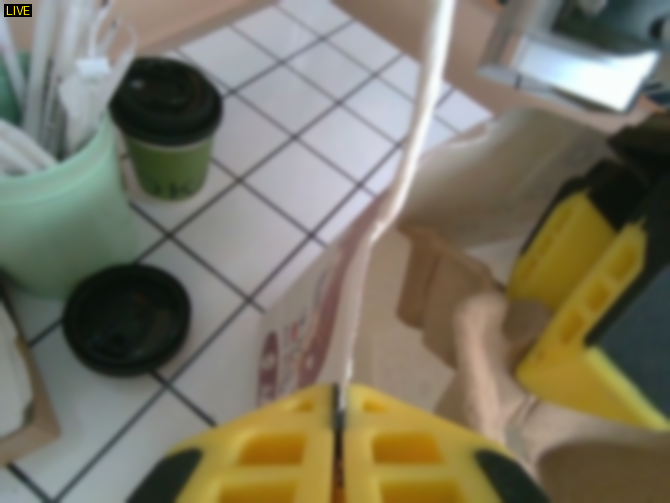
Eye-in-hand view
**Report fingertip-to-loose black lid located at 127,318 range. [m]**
roughly 0.289 m

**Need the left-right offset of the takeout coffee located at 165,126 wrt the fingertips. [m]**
0.130 m left, approximately.

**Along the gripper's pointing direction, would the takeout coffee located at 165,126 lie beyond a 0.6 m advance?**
No.

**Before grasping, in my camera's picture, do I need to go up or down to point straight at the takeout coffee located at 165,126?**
Go up to aim at the takeout coffee located at 165,126.

